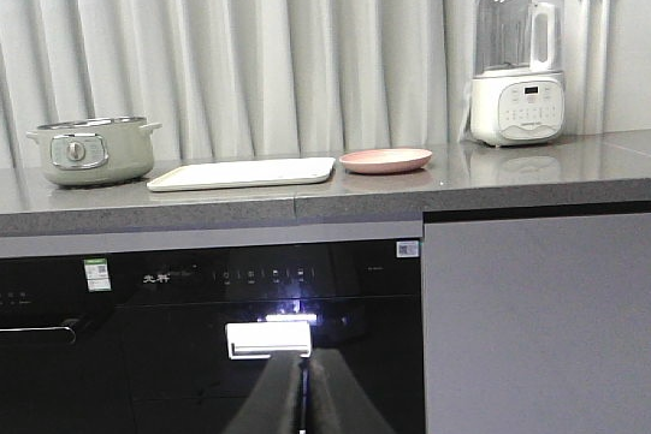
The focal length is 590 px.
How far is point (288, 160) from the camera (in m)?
1.542
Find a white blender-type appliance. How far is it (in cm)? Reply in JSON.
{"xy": [516, 108], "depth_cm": 136.6}
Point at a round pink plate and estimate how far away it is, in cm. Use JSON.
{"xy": [385, 161], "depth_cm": 122.8}
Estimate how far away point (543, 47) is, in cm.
140.0
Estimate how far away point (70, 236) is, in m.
1.107
